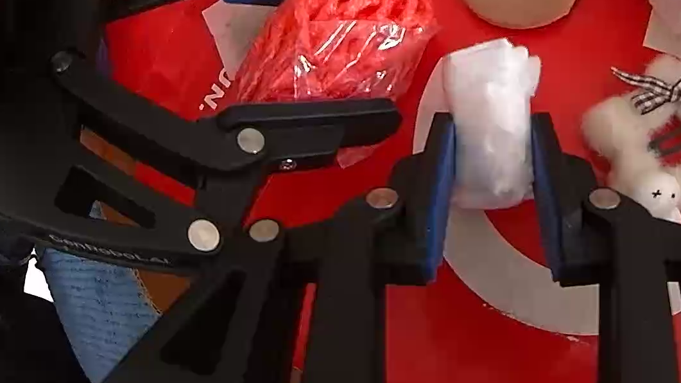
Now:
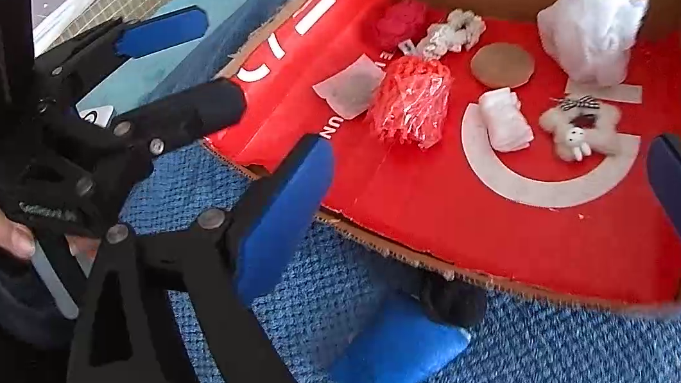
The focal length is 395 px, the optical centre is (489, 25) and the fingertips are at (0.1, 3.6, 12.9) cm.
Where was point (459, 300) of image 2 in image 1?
out of view
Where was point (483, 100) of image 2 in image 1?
[460, 65]
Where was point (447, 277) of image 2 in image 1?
out of view
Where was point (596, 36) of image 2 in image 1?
out of view
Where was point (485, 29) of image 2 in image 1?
out of view
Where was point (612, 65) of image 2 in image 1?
out of view
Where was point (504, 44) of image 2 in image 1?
out of view
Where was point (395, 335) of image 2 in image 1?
out of view
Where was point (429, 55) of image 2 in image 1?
out of view
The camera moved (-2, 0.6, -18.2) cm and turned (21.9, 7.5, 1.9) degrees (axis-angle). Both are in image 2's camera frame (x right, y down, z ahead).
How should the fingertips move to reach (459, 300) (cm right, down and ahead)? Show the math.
Same point in image 1: out of view, so can't triangulate
Depth ≈ 17.0 cm
Right of the camera ≈ -1.6 cm
Down from the camera ≈ 14.4 cm
Offset = (right, down, depth) - fingertips = (-1.6, 14.4, 17.0) - (0.1, 3.6, 12.9) = (-1.7, 10.8, 4.1) cm
Between the fingers? no
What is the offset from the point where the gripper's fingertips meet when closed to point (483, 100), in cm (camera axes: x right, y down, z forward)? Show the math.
Same point in image 1: (460, 65)
Lens distortion: small
Corrected for the turn = (460, 65) rotated by (-21.9, -7.5, -1.9) degrees = (404, 237)
Parallax in y = 237 - 100 = 137 px
Pixels from centre = 237 - 25 = 212 px
Depth = (focal length * move down - pixels from centre * move ahead) / parallax = (395 * 0.6 - 212 * (-18.2)) / 137 = (237 - (-3858.4)) / 137 = 4095.4 / 137 = 29.9 cm
Right of the camera = (x - centre x) * depth / focal length = (483 - 489) * 29.9 / 395 = -0.5 cm
Down from the camera = (y - centre y) * depth / focal length = (100 - 25) * 29.9 / 395 = 5.7 cm
Offset = (right, down, depth) - fingertips = (-0.5, 5.7, 29.9) - (0.1, 3.6, 12.9) = (-0.6, 2.1, 17.0) cm
Between the fingers? no
